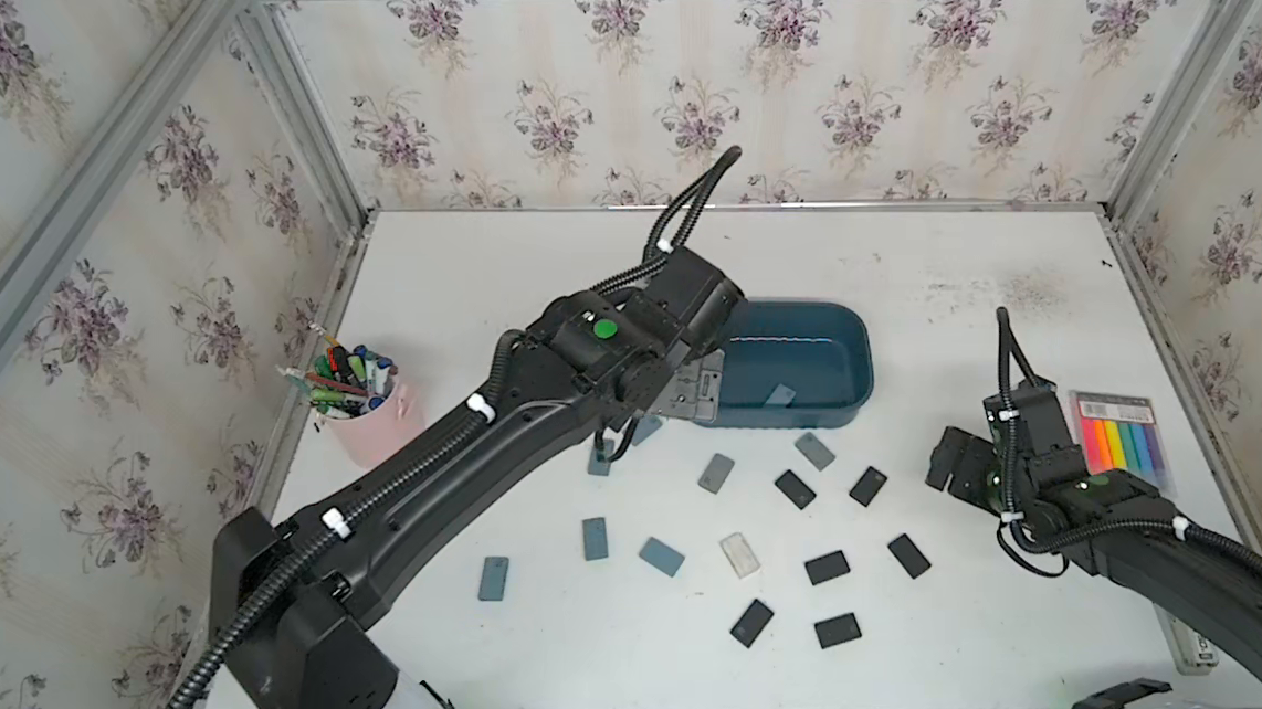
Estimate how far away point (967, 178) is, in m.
1.24
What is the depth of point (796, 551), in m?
0.89
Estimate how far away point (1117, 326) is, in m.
1.10
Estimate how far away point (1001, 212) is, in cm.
124.5
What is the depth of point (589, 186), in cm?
121.9
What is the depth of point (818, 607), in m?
0.85
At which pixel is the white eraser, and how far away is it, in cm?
(735, 548), 88.5 cm
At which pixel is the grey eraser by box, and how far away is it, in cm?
(813, 452), 96.4 cm
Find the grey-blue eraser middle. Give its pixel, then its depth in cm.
(663, 559), 88.1 cm
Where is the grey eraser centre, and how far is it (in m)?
(718, 467), 0.950 m
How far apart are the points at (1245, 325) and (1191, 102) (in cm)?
30.6
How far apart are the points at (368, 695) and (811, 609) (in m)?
0.51
